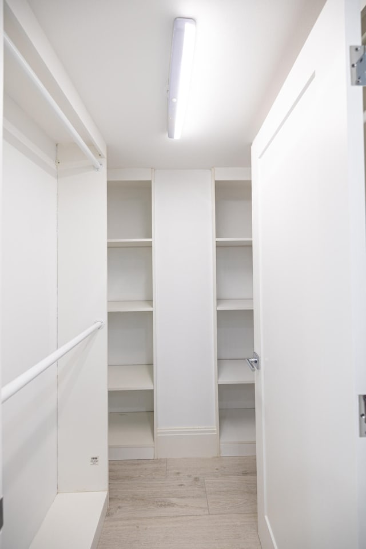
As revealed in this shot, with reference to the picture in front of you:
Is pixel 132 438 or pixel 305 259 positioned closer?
pixel 305 259

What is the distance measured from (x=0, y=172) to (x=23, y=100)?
85cm

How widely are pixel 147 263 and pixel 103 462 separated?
1607 mm

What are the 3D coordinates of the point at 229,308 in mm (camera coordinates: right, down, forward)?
(372, 272, 2402)

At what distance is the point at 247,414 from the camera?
9.07ft

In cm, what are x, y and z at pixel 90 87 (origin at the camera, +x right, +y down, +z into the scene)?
(-42, -85, 138)

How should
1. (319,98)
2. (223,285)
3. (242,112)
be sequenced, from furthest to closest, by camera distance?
1. (223,285)
2. (242,112)
3. (319,98)

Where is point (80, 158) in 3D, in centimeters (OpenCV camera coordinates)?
(-63, -71, 185)

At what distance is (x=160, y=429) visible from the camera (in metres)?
2.40

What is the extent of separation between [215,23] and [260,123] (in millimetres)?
803

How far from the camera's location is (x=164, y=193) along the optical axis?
2.49 m

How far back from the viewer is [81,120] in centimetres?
148

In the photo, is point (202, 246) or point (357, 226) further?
point (202, 246)

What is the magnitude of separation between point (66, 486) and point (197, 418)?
1030mm

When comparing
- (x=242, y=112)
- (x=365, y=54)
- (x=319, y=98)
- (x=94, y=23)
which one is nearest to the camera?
(x=365, y=54)

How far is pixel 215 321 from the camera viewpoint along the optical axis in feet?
8.05

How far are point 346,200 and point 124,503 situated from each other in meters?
2.14

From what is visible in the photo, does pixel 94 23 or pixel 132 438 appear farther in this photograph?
pixel 132 438

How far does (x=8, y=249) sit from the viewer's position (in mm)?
1301

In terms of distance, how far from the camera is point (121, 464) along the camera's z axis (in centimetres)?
230

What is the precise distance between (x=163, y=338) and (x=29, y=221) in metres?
1.39

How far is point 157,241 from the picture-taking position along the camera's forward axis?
2.50 metres

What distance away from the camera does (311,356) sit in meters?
0.94
